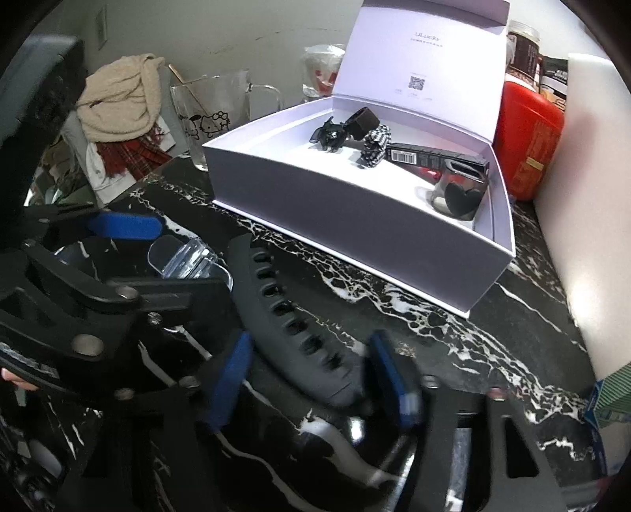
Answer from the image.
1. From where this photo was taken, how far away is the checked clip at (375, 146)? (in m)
0.219m
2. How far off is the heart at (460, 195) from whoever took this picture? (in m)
0.173m
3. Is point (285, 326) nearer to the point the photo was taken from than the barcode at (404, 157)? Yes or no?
yes
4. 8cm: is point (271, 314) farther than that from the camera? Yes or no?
yes
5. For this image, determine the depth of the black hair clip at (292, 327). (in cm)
12.2cm
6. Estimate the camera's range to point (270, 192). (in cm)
15.8cm
